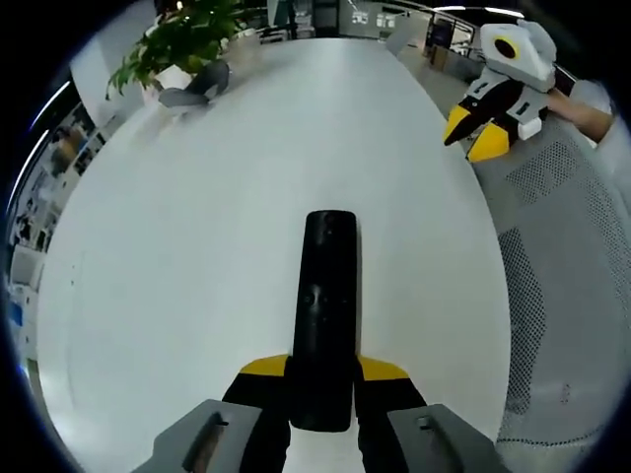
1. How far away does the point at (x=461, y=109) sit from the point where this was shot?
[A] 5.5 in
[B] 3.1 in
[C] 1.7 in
A
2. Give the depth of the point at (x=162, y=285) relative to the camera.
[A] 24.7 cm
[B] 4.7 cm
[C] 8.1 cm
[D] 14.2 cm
D
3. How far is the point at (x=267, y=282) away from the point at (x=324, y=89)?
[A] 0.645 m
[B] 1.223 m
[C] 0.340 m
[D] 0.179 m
C
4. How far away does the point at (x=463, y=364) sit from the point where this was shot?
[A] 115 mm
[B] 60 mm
A
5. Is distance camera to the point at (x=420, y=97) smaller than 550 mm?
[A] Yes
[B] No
A
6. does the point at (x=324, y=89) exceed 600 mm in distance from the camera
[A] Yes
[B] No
B
